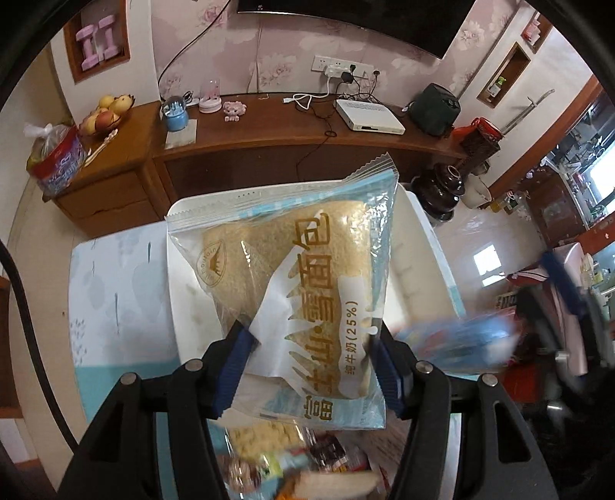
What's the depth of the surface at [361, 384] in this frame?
About 9.3cm.
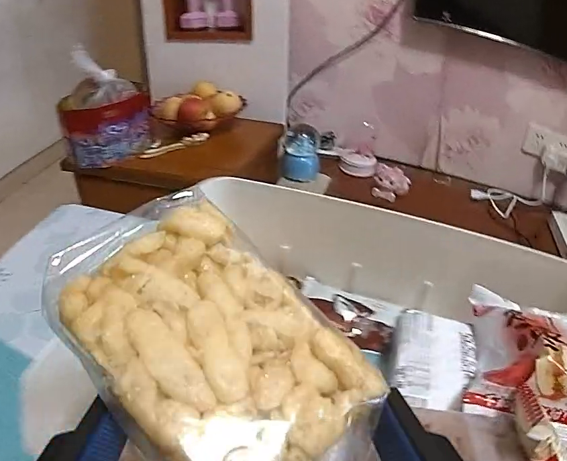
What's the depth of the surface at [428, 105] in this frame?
About 111.4cm.
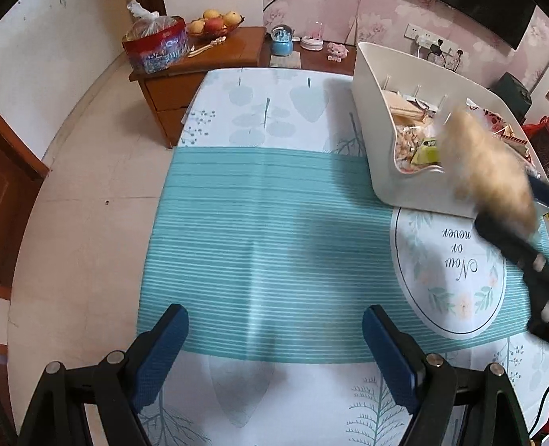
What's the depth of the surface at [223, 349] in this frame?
About 19.0cm.
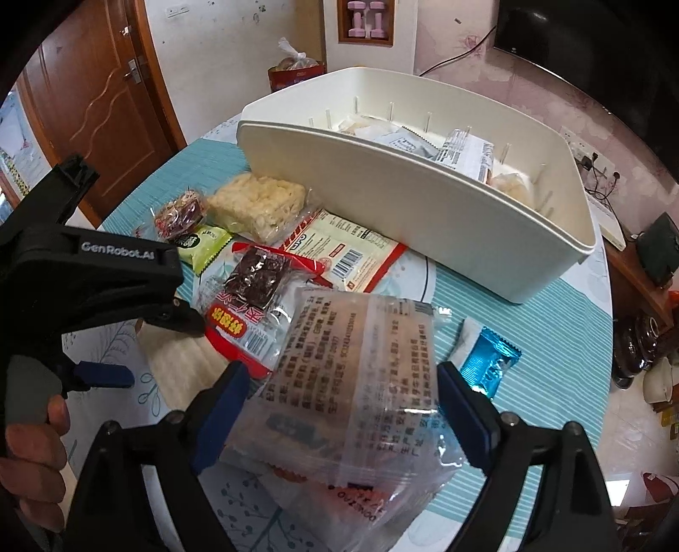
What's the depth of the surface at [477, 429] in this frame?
About 6.6cm.
